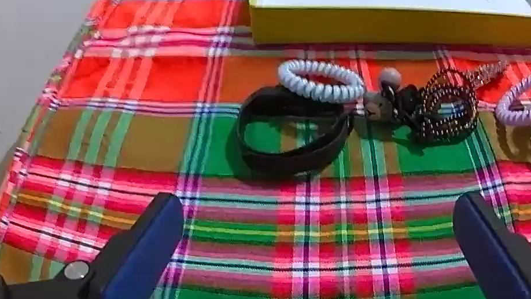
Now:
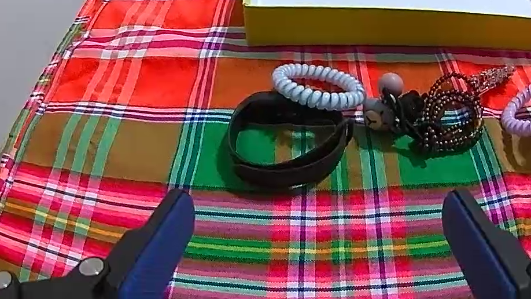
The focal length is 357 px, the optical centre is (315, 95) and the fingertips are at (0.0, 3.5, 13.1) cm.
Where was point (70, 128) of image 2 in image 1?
[83, 123]
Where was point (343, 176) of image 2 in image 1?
[345, 164]
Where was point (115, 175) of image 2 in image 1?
[128, 165]
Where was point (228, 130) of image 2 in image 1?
[236, 122]
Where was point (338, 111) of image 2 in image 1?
[339, 104]
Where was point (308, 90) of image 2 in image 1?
[311, 84]
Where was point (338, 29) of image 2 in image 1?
[340, 27]
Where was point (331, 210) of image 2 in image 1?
[334, 196]
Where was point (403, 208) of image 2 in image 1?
[402, 194]
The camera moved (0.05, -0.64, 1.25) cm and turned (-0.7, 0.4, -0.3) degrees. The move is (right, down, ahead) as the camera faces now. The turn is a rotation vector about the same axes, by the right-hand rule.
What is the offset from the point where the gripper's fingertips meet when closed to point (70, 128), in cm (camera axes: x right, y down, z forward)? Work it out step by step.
In image 1: (83, 123)
Lens distortion: too large to triangulate
Depth by eye ~ 19.1 cm
Right of the camera ~ -15.9 cm
Down from the camera ~ 2.2 cm
Offset = (right, down, depth) - fingertips = (-15.9, 2.2, 19.1) - (0.0, 3.5, 13.1) = (-15.9, -1.3, 6.0) cm
Between the fingers? no
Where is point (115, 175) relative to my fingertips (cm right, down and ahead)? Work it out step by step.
In image 1: (128, 165)
Lens distortion: too large to triangulate
Depth by eye ~ 17.4 cm
Right of the camera ~ -11.2 cm
Down from the camera ~ 4.5 cm
Offset = (right, down, depth) - fingertips = (-11.2, 4.5, 17.4) - (0.0, 3.5, 13.1) = (-11.2, 1.0, 4.3) cm
Between the fingers? no
